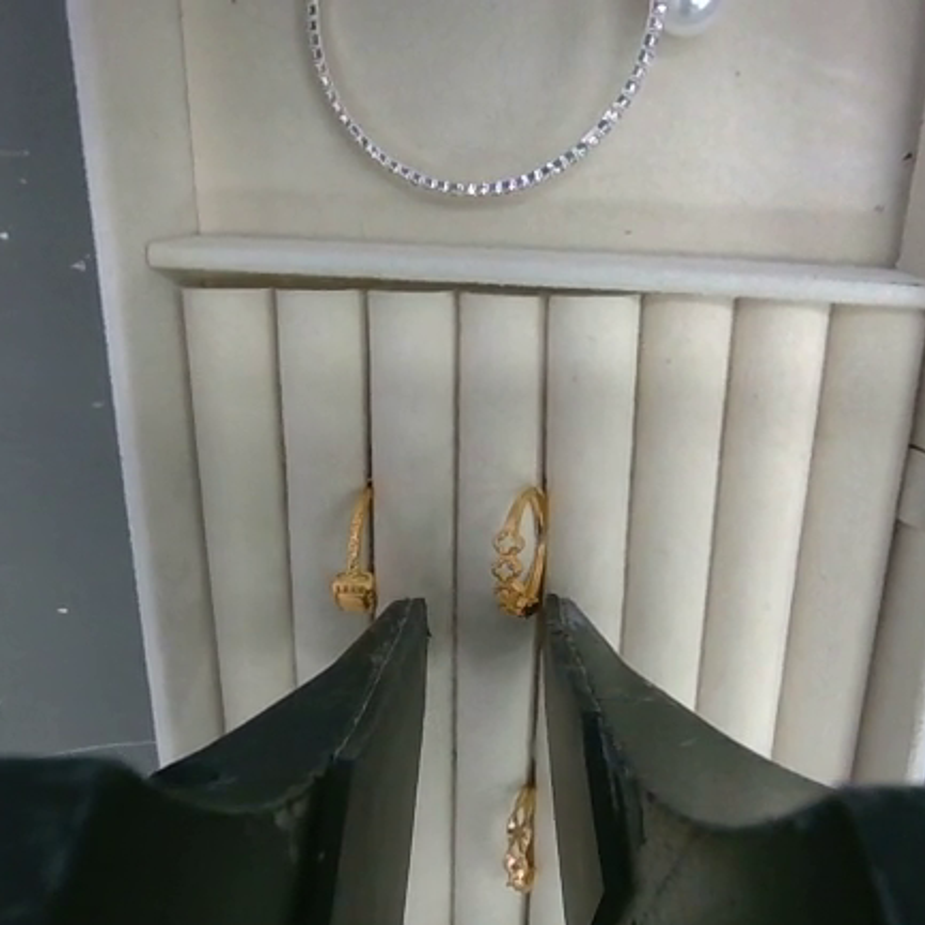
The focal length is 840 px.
> Distance from the end of the fingers to the beige slotted tray at pixel (x=124, y=428), please.
6.9 cm
